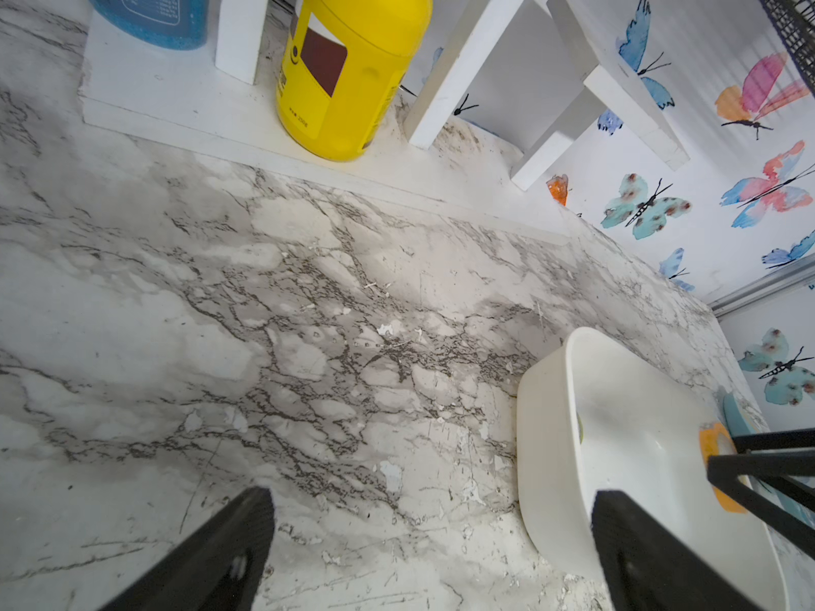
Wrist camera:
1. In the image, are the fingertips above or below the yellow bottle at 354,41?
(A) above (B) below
(B) below
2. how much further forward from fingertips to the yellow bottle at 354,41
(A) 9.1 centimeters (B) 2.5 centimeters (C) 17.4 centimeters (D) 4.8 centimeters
(C) 17.4 centimeters
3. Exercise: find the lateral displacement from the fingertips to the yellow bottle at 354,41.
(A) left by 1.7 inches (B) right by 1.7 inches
(A) left by 1.7 inches
